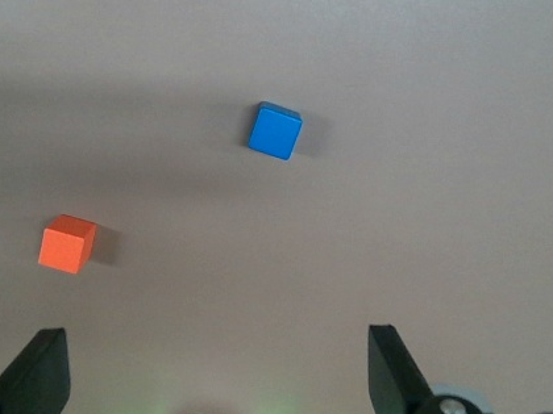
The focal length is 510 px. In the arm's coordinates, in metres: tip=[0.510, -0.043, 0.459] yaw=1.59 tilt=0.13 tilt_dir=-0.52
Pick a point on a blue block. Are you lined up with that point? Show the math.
Blue block: pixel (277, 130)
Where the gripper would land: (263, 118)
Offset right in the image ≈ 0.016 m
Offset up in the image ≈ -0.014 m
Image right, in the arm's axes = (cos(yaw), sin(yaw)) = (cos(1.59), sin(1.59)) = (-0.019, 1.000)
Image up, in the arm's axes = (-sin(yaw), cos(yaw)) = (-1.000, -0.019)
Move = offset right · image right + offset up · image up = 0.016 · (-0.019, 1.000) + (-0.014) · (-1.000, -0.019) = (0.014, 0.016) m
Target = tip + move = (0.510, -0.043) + (0.014, 0.016) = (0.524, -0.027) m
Length of the move = √(0.014² + 0.016²) = 0.021 m
Lined up (within 0.02 m)? 0.021 ≥ 0.02, so no
